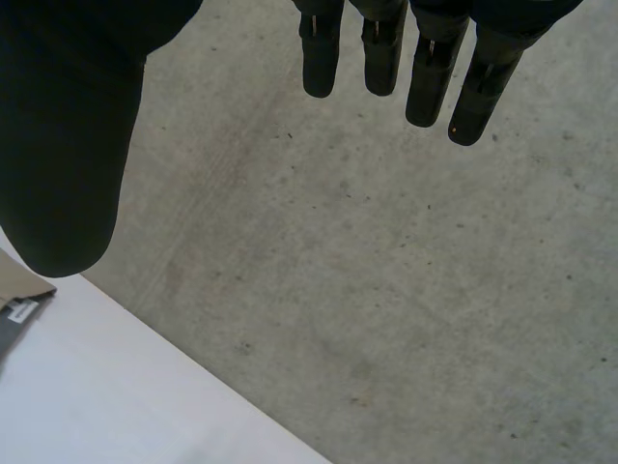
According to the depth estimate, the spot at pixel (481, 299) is 60.5 cm from the camera.
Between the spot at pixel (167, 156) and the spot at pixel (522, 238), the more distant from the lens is the spot at pixel (167, 156).
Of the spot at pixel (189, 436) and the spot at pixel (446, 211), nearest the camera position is the spot at pixel (189, 436).
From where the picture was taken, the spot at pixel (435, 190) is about 62.1 cm away.
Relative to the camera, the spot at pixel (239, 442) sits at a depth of 54.7 cm.
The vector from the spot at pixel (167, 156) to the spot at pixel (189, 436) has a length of 46.3 cm.
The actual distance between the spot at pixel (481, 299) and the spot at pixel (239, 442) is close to 42.8 cm.
